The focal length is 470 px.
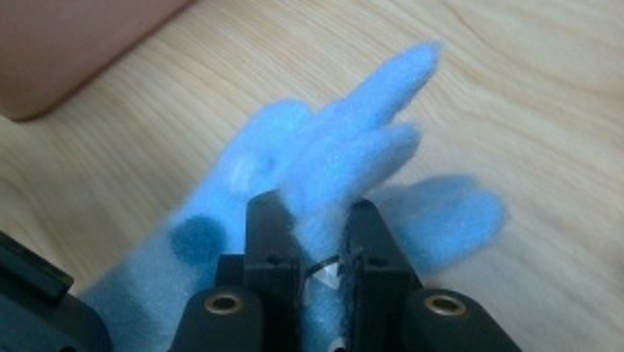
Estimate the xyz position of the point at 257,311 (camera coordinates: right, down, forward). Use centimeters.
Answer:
(-0.8, 2.0, 6.6)

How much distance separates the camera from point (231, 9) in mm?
267

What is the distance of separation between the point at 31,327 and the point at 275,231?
4.3 centimetres

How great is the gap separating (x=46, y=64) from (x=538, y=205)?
0.757 ft

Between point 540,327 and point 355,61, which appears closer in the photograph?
point 540,327

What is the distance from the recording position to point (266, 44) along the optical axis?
24.6 centimetres

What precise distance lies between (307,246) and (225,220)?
2.6 cm

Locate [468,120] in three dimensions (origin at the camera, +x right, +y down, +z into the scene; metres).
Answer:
(0.062, -0.022, 0.199)

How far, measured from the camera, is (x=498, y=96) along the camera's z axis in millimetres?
202

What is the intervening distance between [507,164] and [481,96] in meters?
0.034

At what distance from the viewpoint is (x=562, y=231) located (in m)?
0.167

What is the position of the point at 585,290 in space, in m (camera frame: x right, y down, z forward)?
(0.085, 0.036, 0.155)

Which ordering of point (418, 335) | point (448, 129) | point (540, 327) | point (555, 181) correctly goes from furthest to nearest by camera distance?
1. point (448, 129)
2. point (555, 181)
3. point (540, 327)
4. point (418, 335)

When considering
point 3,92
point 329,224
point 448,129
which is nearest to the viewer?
point 329,224

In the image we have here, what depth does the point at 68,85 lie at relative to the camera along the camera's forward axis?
24.6 cm

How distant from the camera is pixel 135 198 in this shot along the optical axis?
0.675ft

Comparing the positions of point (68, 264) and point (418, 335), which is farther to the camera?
point (68, 264)

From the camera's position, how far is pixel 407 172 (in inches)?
7.41

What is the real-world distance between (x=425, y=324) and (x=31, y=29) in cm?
23.0

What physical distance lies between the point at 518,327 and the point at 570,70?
0.110 metres

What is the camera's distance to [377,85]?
94 millimetres

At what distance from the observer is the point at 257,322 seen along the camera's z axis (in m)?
0.064
